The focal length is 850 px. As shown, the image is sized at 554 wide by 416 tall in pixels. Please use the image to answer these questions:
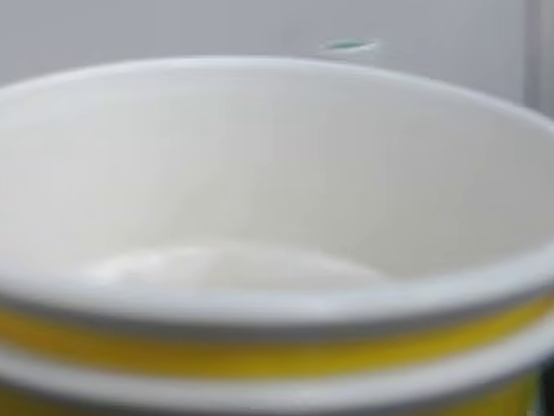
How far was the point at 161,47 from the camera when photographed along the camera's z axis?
18.23 inches

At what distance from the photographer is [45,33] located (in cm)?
42.2

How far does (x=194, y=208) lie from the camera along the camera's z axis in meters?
0.109

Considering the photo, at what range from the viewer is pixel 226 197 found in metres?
0.110

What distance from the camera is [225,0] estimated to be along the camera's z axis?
48.0 cm

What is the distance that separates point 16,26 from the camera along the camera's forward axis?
41.1 cm

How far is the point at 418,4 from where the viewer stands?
569mm

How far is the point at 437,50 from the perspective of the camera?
23.26 inches
